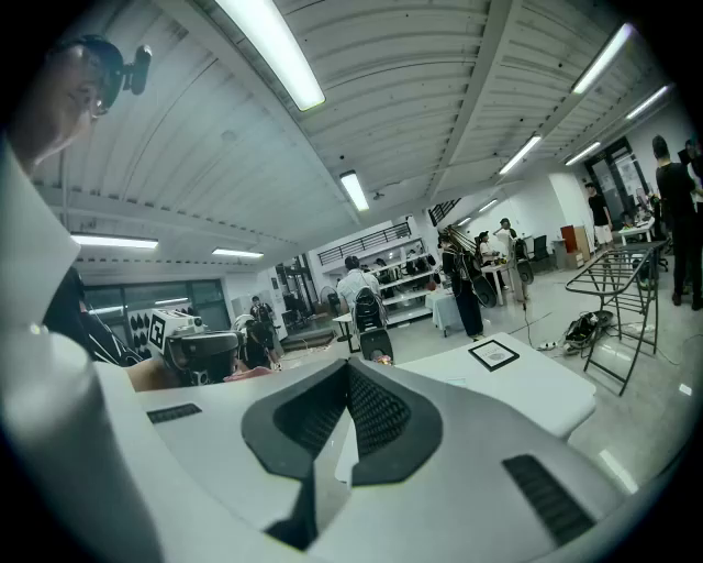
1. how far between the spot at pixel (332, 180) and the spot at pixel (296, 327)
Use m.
4.41 m
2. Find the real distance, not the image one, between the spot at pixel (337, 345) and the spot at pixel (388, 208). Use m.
Straight line: 3.73 m.
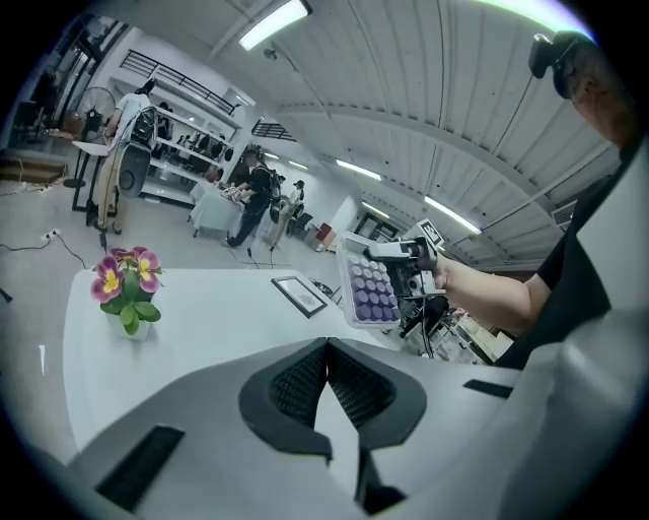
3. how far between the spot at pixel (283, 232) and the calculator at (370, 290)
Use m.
3.43 m
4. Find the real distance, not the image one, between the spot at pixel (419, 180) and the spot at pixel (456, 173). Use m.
Straight line: 0.99 m.
